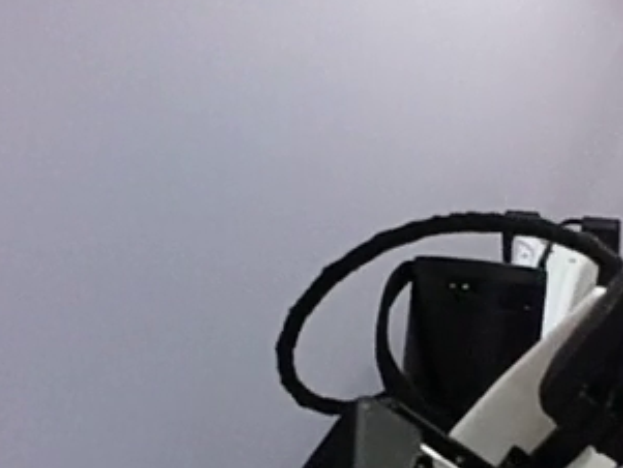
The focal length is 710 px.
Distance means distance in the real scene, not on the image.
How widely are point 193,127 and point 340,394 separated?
1.056ft

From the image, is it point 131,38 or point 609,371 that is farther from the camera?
point 131,38

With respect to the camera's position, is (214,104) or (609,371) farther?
(214,104)

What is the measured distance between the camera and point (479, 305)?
256 mm

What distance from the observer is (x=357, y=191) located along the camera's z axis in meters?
0.724

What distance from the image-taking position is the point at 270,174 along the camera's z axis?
28.64 inches

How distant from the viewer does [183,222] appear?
0.738 m

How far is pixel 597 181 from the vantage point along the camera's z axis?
27.77 inches

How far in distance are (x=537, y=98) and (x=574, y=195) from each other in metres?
0.109

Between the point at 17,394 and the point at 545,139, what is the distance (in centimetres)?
66.1

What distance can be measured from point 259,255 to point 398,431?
22.45 inches

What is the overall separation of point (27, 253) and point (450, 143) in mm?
475

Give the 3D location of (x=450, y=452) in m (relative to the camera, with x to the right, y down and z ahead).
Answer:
(0.042, 0.065, 0.202)

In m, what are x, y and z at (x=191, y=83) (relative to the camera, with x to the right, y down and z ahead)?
(-0.124, -0.157, 0.720)

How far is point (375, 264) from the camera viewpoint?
0.718 metres

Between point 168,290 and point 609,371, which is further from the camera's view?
point 168,290

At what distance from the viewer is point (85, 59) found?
72.4 cm

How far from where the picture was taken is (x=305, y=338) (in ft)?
2.413

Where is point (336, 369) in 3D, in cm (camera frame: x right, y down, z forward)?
(2.6, 14.3, 73.8)

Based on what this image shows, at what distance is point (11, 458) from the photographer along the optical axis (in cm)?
78.8

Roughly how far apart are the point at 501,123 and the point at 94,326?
49.0 cm
